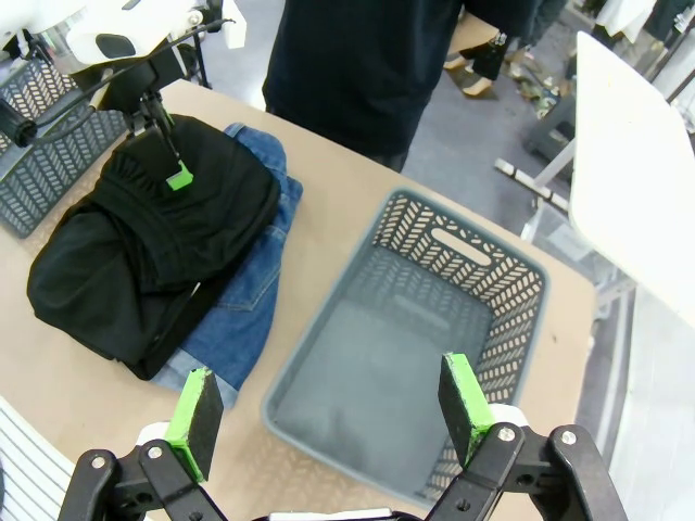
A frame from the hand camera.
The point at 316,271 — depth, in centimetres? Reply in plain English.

Looks like 51.8 cm.

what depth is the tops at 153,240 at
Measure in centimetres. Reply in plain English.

Looks like 35.7 cm.

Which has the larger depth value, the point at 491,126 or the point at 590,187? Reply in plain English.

the point at 491,126

